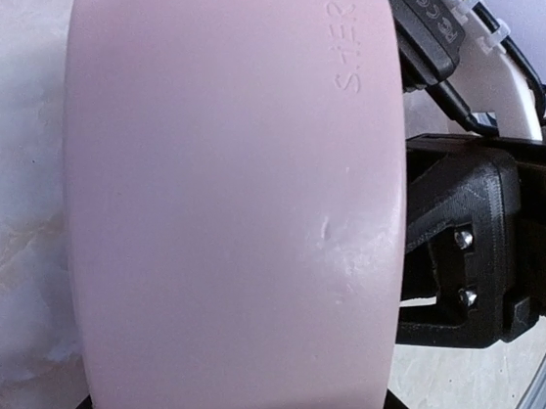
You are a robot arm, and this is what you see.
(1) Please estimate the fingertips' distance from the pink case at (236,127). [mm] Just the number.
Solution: 78
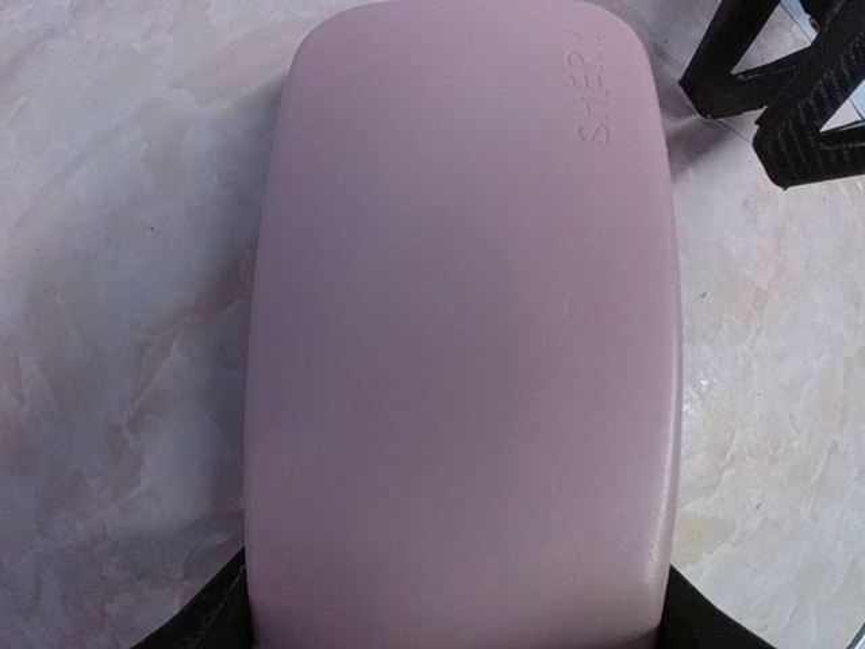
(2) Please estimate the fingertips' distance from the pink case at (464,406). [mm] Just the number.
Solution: 48
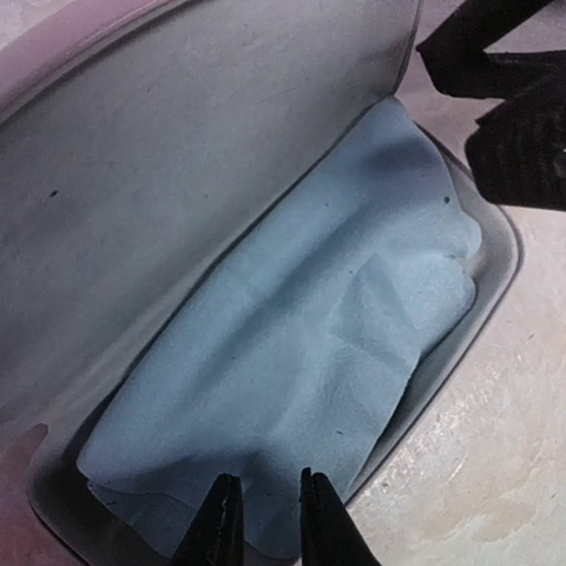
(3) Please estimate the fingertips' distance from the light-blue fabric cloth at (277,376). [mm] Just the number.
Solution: 29
